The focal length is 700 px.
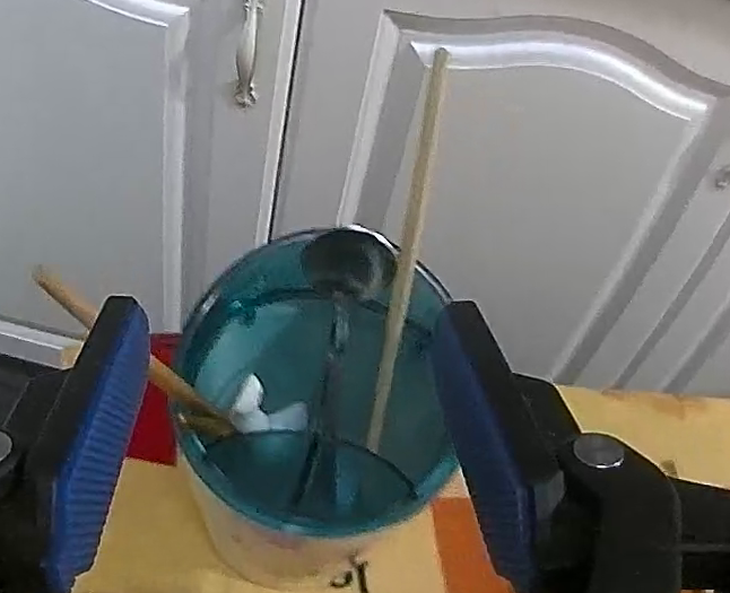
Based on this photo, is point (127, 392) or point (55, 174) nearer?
point (127, 392)

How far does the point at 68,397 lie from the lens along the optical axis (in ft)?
0.30

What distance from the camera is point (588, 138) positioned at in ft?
1.85

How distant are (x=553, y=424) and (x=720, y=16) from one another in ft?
1.67

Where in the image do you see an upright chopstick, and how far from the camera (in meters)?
[411, 241], 0.284 meters

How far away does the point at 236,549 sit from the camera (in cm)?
28.9

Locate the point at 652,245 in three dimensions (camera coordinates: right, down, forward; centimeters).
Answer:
(29.0, -4.0, 66.0)

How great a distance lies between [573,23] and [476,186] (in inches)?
6.86

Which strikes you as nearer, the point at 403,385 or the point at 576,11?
the point at 403,385

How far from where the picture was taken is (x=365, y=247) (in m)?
0.28

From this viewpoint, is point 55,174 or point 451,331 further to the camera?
point 55,174

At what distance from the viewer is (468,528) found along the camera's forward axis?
370 millimetres

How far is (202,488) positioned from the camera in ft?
0.82

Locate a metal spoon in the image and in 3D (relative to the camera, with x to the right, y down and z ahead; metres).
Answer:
(349, 263), at (-0.006, -0.014, 0.290)

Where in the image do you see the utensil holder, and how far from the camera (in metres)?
(315, 489), 0.280 metres

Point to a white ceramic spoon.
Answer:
[251, 397]

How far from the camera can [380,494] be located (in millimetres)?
264

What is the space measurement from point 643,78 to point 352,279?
366 millimetres

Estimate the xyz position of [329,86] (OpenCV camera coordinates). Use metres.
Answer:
(-0.027, -0.167, 0.537)

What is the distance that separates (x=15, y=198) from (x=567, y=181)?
21.27 inches

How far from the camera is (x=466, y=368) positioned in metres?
0.11
